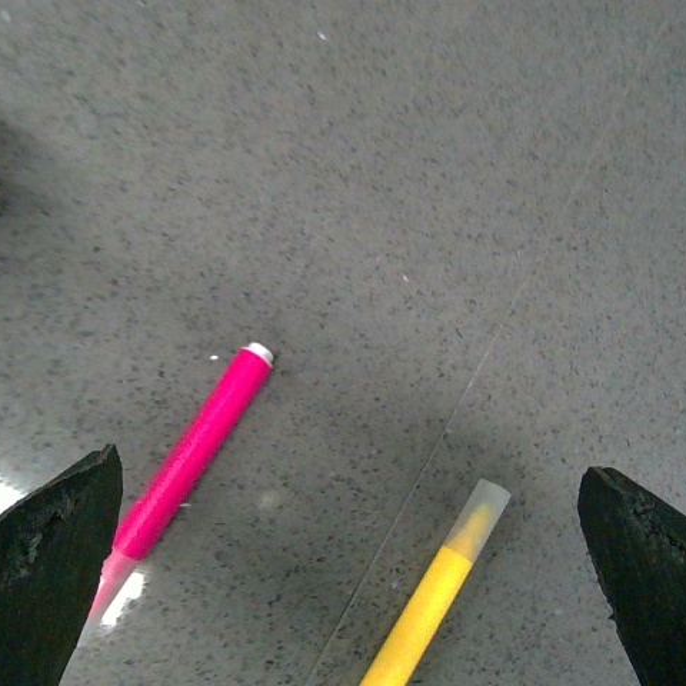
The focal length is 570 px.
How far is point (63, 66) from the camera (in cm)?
25.3
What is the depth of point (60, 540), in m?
0.078
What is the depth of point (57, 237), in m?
0.237
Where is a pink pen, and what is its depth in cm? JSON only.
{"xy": [149, 518], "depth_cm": 21.3}
